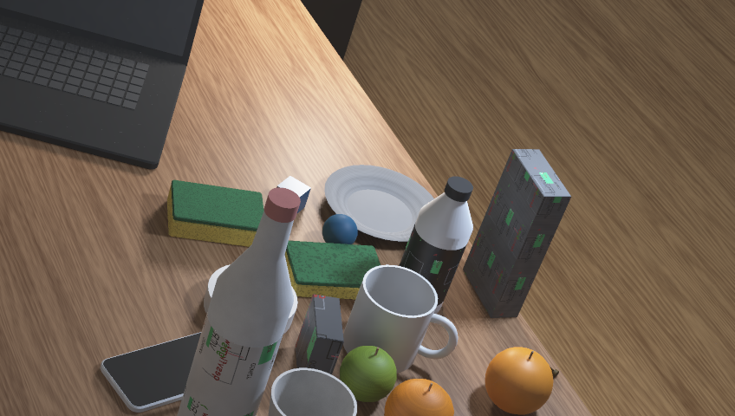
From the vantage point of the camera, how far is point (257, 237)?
1.41 m

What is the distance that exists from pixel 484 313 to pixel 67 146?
54.2 cm

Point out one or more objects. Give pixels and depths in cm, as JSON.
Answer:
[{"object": "bottle", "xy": [440, 237], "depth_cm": 172.9}, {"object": "plate", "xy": [377, 200], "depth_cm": 195.1}]

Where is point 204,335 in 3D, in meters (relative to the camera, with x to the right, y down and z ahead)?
(-0.155, 0.122, 1.471)

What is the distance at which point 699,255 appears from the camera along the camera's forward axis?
11.215 ft

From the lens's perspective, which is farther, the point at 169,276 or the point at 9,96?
the point at 9,96

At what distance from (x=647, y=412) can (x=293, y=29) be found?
1148 millimetres

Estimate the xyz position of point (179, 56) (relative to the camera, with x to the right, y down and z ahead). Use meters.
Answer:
(-0.251, -0.203, 2.059)

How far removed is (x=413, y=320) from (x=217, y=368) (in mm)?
273

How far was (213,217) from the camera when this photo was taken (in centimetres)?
178.6

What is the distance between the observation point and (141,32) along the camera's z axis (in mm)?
2050

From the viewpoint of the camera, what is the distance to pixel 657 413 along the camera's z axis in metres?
2.94

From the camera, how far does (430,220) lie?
1.73m

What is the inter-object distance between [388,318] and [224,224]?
249 mm

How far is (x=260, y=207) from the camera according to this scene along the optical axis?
5.989ft

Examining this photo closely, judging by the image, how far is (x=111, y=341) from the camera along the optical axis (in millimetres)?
1620

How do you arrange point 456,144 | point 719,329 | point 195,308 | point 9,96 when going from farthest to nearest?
point 456,144, point 719,329, point 9,96, point 195,308

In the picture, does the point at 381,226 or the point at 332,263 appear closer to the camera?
the point at 332,263
